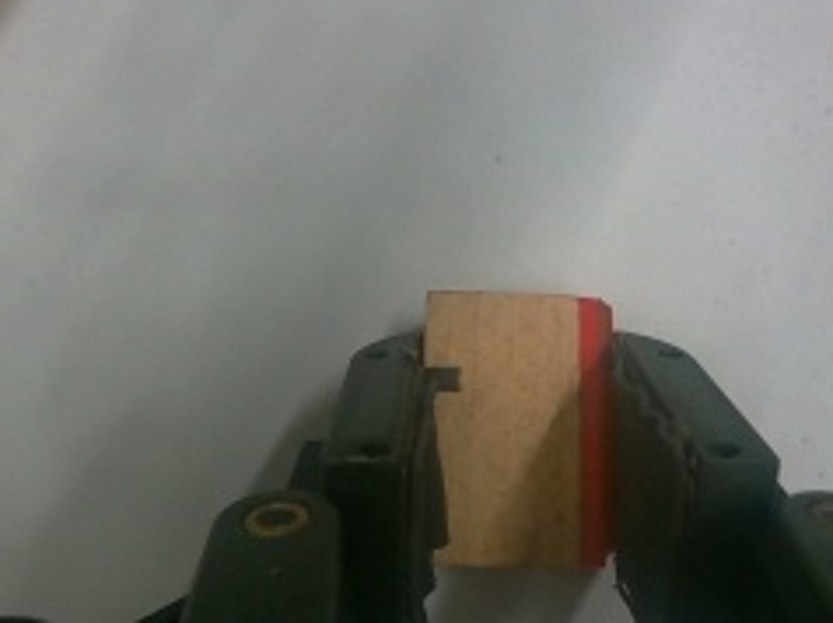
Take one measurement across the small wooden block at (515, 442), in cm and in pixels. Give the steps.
Real span ≈ 3.1 cm
Endpoints: (514, 566), (518, 296)
Span in the image = √((518 − 514)² + (566 − 296)²) = 270 px
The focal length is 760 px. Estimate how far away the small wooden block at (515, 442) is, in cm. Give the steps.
Depth = focal length × real span ÷ span in the image = 760 × 3.1 ÷ 270 = 8.7 cm
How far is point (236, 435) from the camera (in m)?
0.11
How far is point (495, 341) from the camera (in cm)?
8.9
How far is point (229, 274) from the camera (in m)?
0.12
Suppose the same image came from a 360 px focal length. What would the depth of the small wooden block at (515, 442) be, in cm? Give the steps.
Depth = focal length × real span ÷ span in the image = 360 × 3.1 ÷ 270 = 4.1 cm
